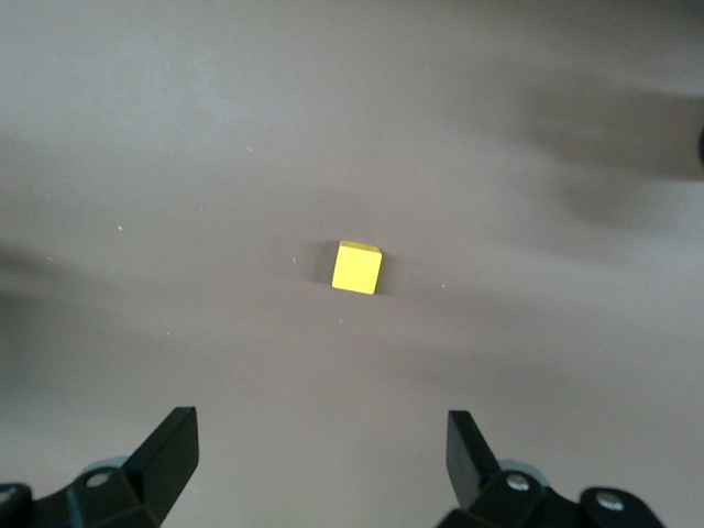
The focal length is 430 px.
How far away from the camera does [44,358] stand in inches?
22.30

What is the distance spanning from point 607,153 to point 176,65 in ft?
1.715

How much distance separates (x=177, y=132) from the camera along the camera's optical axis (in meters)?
0.507

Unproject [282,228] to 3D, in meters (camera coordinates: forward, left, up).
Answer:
(0.530, 0.090, 0.047)

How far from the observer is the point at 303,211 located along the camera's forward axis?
0.526m

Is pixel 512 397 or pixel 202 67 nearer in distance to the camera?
pixel 202 67

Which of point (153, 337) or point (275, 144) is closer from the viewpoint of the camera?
point (275, 144)

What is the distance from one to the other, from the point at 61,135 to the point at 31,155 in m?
0.046

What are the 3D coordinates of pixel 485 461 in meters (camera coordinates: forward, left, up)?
(0.115, -0.036, -0.053)

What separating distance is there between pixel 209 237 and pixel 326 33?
0.278 m

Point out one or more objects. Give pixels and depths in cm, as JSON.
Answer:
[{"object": "block", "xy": [356, 266], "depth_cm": 49.1}]

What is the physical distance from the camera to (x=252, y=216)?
528 mm

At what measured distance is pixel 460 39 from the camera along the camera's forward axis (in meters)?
0.485

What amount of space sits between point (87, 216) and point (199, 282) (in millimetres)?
160

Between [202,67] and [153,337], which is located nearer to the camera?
[202,67]

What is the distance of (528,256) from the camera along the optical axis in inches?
21.13

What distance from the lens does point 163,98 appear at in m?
0.499

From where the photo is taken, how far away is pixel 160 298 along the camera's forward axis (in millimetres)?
549
